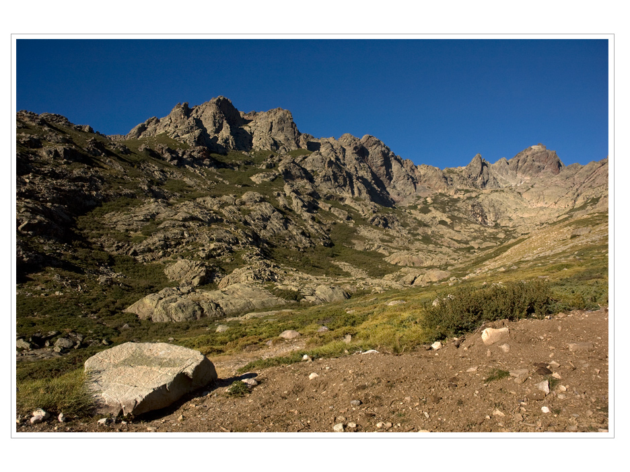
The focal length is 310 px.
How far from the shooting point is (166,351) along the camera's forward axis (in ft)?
29.6

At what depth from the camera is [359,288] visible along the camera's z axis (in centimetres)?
5387

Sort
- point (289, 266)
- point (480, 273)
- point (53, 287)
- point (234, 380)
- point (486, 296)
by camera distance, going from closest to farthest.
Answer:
point (234, 380), point (486, 296), point (53, 287), point (480, 273), point (289, 266)

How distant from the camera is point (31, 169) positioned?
70386mm

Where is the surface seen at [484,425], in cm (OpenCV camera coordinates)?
(324, 362, 594)

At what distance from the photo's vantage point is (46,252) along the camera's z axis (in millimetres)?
46654

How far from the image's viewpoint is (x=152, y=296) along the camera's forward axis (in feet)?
123

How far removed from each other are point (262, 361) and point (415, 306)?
12856 millimetres

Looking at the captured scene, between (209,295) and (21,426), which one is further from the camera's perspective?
(209,295)

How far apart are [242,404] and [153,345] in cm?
365

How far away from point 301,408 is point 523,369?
5.24 meters

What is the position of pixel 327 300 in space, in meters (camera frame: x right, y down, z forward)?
(1.75, 9.11, 43.82)

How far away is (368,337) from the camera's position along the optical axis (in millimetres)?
14798

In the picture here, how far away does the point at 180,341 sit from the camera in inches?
956

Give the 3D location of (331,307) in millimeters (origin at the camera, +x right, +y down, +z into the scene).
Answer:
(1823, 7969, 34385)

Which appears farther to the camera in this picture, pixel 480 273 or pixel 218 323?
pixel 480 273

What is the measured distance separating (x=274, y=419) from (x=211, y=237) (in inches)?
2646

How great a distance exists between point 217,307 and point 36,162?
73.4 metres

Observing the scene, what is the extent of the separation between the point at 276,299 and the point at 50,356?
2474 centimetres

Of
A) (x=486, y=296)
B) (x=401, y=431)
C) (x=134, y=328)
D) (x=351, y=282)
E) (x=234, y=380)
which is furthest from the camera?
(x=351, y=282)

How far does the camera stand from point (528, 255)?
5203cm

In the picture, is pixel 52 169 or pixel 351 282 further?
pixel 52 169

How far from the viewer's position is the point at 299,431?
634 cm
